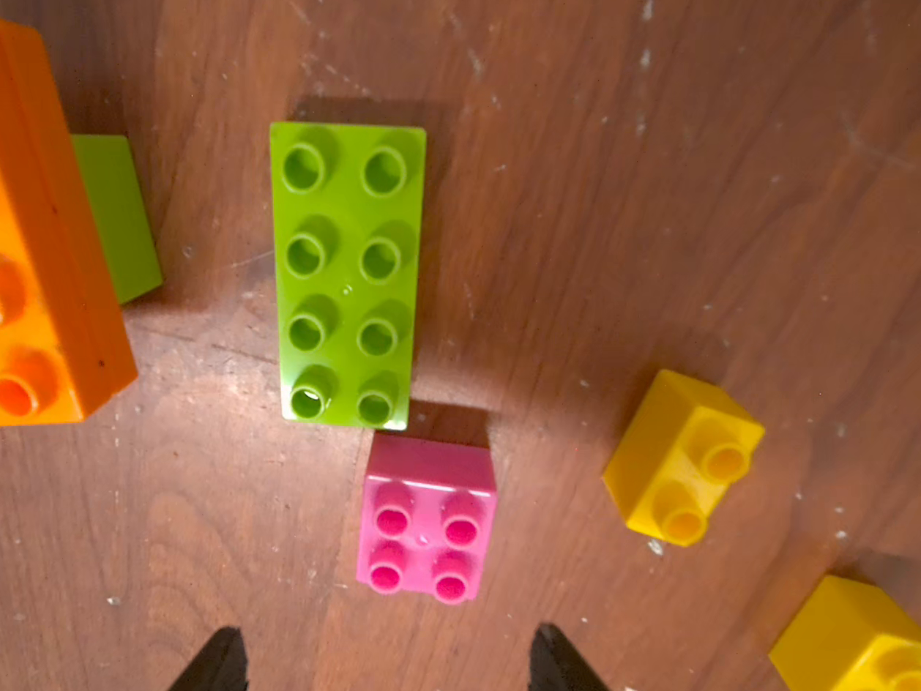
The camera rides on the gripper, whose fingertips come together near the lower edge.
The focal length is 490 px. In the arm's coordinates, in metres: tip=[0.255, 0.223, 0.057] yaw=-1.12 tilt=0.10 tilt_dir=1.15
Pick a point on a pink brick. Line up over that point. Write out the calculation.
Pink brick: at (426, 520)
Spot straight below the gripper: (403, 559)
Gap right in the picture ≈ 0.005 m
Gap up in the picture ≈ 0.010 m
Picture right, in the arm's axes = (cos(yaw), sin(yaw)) = (cos(-1.12), sin(-1.12)) = (0.436, -0.900)
Picture up, in the arm's axes = (-sin(yaw), cos(yaw)) = (0.900, 0.436)
Move = gap right · picture right + gap up · picture up = 0.005 · (0.436, -0.900) + 0.010 · (0.900, 0.436) = (0.011, 0.000) m
Goal = tip + move = (0.255, 0.223) + (0.011, 0.000) = (0.266, 0.223) m
Distance to move = √(0.011² + 0.000²) = 0.011 m
Already lined up (within 0.02 m)? 0.011 < 0.02, so yes
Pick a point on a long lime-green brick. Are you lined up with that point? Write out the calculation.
Long lime-green brick: at (348, 274)
Spot straight below the gripper: (403, 559)
Gap right in the picture ≈ -0.014 m
Gap up in the picture ≈ 0.062 m
Picture right, in the arm's axes = (cos(yaw), sin(yaw)) = (cos(-1.12), sin(-1.12)) = (0.436, -0.900)
Picture up, in the arm's axes = (-sin(yaw), cos(yaw)) = (0.900, 0.436)
Move = gap right · picture right + gap up · picture up = -0.014 · (0.436, -0.900) + 0.062 · (0.900, 0.436) = (0.050, 0.040) m
Goal = tip + move = (0.255, 0.223) + (0.050, 0.040) = (0.305, 0.263) m
Distance to move = √(0.050² + 0.040²) = 0.064 m
Lined up (within 0.02 m)? 0.064 ≥ 0.02, so no
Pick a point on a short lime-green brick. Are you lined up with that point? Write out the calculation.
Short lime-green brick: at (114, 211)
Spot straight below the gripper: (403, 559)
Gap right in the picture ≈ -0.064 m
Gap up in the picture ≈ 0.073 m
Picture right, in the arm's axes = (cos(yaw), sin(yaw)) = (cos(-1.12), sin(-1.12)) = (0.436, -0.900)
Picture up, in the arm's axes = (-sin(yaw), cos(yaw)) = (0.900, 0.436)
Move = gap right · picture right + gap up · picture up = -0.064 · (0.436, -0.900) + 0.073 · (0.900, 0.436) = (0.038, 0.089) m
Goal = tip + move = (0.255, 0.223) + (0.038, 0.089) = (0.293, 0.312) m
Distance to move = √(0.038² + 0.089²) = 0.097 m
Lined up (within 0.02 m)? 0.097 ≥ 0.02, so no
